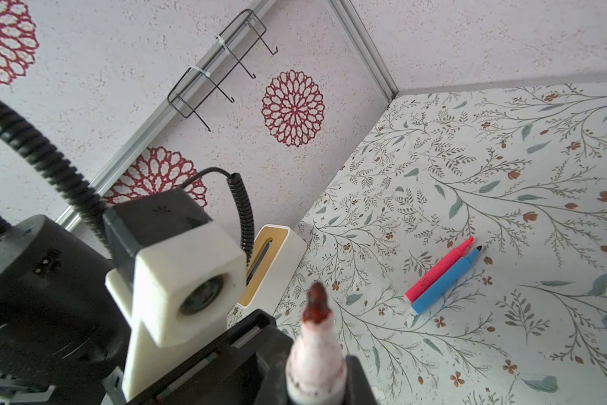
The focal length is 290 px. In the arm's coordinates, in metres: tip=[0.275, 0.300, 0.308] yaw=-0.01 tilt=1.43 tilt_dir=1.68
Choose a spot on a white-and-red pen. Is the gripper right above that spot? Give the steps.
White-and-red pen: at (314, 359)
Spot straight below the gripper: below the picture
Error right in the picture: about 0.020 m
Error up in the picture: about -0.013 m (measured in the arm's xy plane; from this camera angle, the point appears above the landing spot)
Picture right, in the arm's axes = (cos(yaw), sin(yaw)) = (cos(-0.01), sin(-0.01)) = (1.000, -0.010)
Picture up, in the arm's axes = (-sin(yaw), cos(yaw)) = (0.010, 1.000)
Move = error right * picture right + error up * picture up = 0.020 * (1.000, -0.010) + (-0.013) * (0.010, 1.000) = (0.020, -0.013) m
Target = tip + move = (0.275, 0.300) + (0.020, -0.013) = (0.295, 0.287) m
Length of the move = sqrt(0.020^2 + (-0.013)^2) = 0.024 m
Lined up (within 0.02 m)? 0.024 >= 0.02, so no
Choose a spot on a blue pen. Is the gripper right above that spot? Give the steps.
Blue pen: at (445, 283)
Spot straight below the gripper: below the picture
Error right in the picture: about 0.006 m
Error up in the picture: about 0.200 m
Picture right, in the arm's axes = (cos(yaw), sin(yaw)) = (cos(-0.01), sin(-0.01)) = (1.000, -0.010)
Picture up, in the arm's axes = (-sin(yaw), cos(yaw)) = (0.010, 1.000)
Move = error right * picture right + error up * picture up = 0.006 * (1.000, -0.010) + 0.200 * (0.010, 1.000) = (0.008, 0.200) m
Target = tip + move = (0.275, 0.300) + (0.008, 0.200) = (0.283, 0.500) m
Length of the move = sqrt(0.008^2 + 0.200^2) = 0.200 m
Lined up (within 0.02 m)? 0.200 >= 0.02, so no
